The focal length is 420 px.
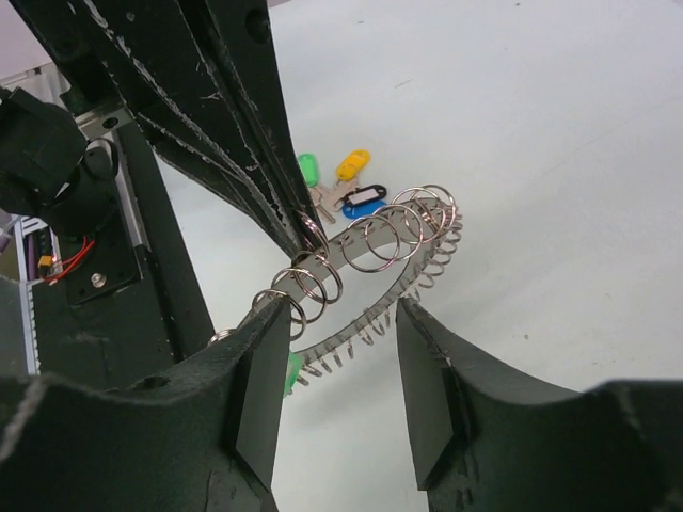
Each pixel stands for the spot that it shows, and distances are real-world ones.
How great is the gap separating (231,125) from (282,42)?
1.691 ft

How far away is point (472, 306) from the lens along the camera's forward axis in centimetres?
37.6

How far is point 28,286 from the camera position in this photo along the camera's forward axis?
425 millimetres

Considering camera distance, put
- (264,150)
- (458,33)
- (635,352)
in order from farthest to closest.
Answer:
(458,33), (635,352), (264,150)

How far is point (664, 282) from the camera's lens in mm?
369

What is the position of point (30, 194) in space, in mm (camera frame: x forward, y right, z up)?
(346, -265, 54)

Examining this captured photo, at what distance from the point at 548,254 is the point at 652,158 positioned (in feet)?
0.552

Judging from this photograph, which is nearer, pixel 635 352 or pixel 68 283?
pixel 635 352

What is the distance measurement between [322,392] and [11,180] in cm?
30.5

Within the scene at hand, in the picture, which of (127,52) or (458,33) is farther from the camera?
(458,33)

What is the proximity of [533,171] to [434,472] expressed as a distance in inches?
16.37

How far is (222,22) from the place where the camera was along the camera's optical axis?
0.381 ft

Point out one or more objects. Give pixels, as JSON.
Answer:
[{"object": "green tag", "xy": [291, 370]}]

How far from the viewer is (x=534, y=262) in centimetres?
39.0

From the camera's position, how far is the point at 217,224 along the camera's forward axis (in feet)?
1.458

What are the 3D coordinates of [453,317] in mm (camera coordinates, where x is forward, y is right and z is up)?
(373, 95, -53)

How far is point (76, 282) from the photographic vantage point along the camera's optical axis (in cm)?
41.5

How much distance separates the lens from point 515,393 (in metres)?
0.067
